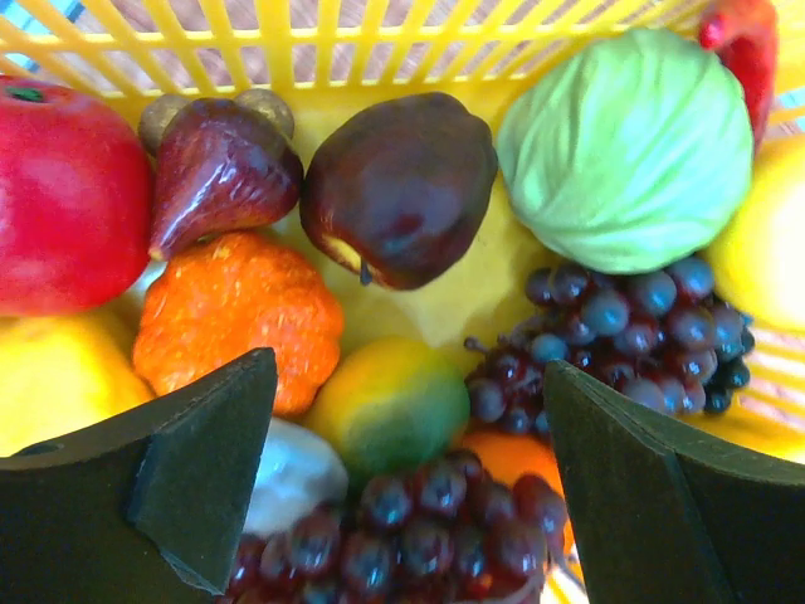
To center on the smooth yellow fruit at 68,378, the arm must translate left.
